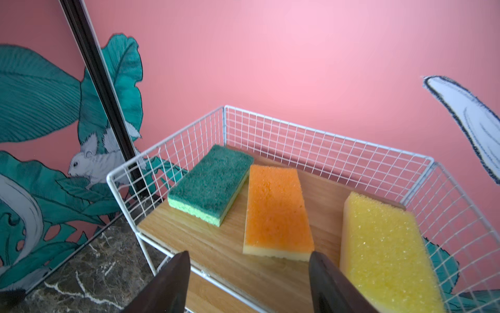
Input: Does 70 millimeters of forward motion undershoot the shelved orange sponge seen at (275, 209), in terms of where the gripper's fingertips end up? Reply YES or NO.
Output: YES
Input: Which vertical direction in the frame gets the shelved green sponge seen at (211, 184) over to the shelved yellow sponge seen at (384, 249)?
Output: down
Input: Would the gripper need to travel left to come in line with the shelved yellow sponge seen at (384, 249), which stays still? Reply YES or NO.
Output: NO
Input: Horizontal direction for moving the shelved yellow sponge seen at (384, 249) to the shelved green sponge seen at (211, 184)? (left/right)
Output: left
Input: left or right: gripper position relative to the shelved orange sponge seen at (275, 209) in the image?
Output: left
